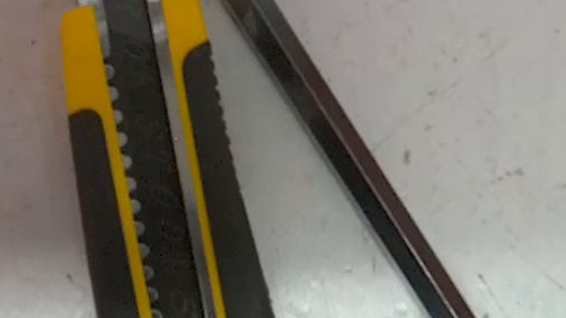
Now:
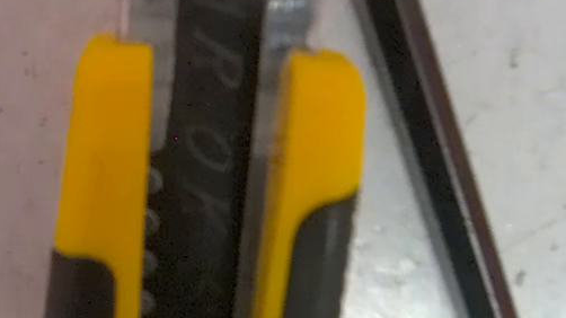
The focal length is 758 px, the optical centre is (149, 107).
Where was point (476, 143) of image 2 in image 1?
[345, 53]
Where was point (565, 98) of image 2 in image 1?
[407, 7]
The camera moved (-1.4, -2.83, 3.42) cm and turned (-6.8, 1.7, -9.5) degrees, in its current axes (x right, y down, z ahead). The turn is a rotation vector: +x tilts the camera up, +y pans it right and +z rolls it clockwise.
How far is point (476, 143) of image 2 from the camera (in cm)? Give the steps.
Match in image 1: (345, 53)
Lens distortion: small
Corrected for the turn = (345, 53) rotated by (6.8, -1.7, 9.5) degrees = (337, -6)
Shift in y = -6 − 143 = -149 px
Pixels from centre = -6 − 107 = -113 px
Depth = (focal length × move down − pixels from centre × move ahead) / shift = (758 × (-2.83) − (-113) × 3.42) / (-149) = (-2145.14 − (-386.46)) / (-149) = -1758.68 / (-149) = 11.8 cm
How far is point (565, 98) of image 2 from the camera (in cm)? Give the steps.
Match in image 1: (407, 7)
Lens distortion: small, but non-square pixels can throw off triangulation
Depth by eye ≈ 12.3 cm
